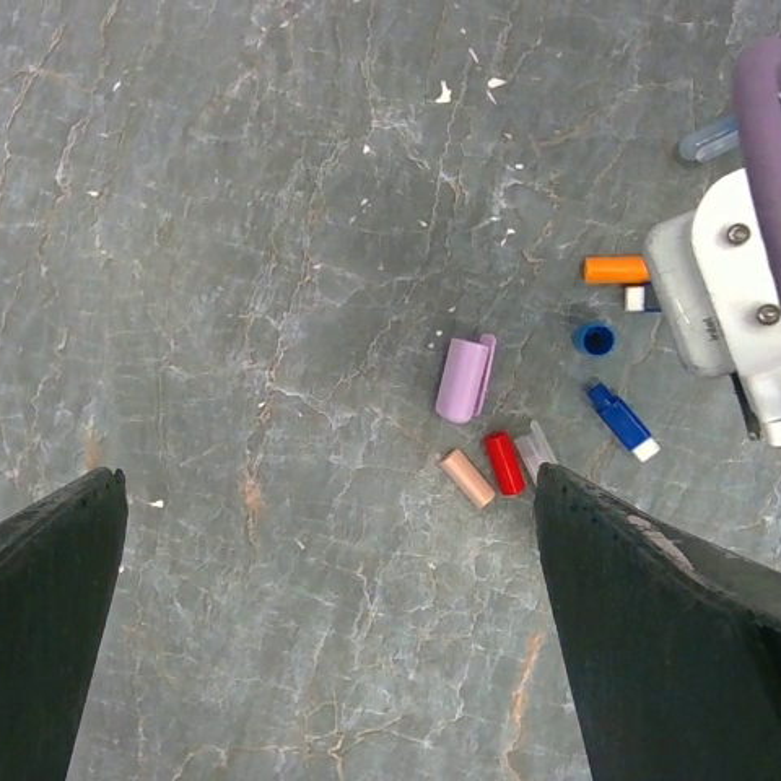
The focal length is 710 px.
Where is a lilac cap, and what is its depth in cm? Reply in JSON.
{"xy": [461, 394], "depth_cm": 33.9}
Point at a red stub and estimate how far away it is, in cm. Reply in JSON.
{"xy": [500, 446], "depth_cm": 34.9}
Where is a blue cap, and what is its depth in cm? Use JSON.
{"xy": [625, 423], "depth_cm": 33.2}
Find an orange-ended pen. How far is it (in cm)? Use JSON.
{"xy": [610, 269], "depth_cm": 33.0}
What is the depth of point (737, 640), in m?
0.073
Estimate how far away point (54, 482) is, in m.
0.415
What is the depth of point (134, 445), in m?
0.401
